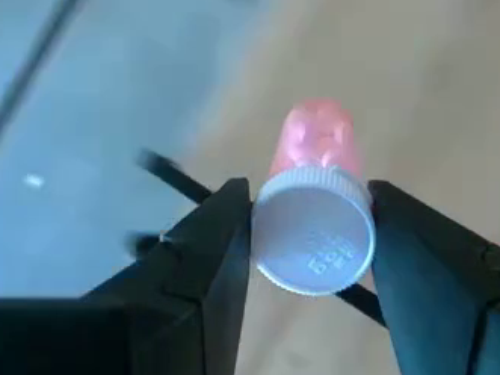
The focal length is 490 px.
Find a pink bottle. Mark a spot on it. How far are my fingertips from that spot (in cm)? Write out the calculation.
Where the fingertips would meet: pixel (317, 204), depth: about 11.0 cm
Pink bottle: pixel (314, 230), depth: about 9.4 cm
Ahead = object depth - fingertip depth = 9.4 - 11.0 = -1.6 cm
Right of the fingertips: about -0.2 cm
Down from the fingertips: about 0.2 cm
Distance = sqrt(ahead^2 + right^2 + down^2) = sqrt((-1.6)^2 + (-0.2)^2 + 0.2^2) = 1.6 cm
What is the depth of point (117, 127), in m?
1.533
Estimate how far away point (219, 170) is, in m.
0.318
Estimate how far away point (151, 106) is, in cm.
150.8
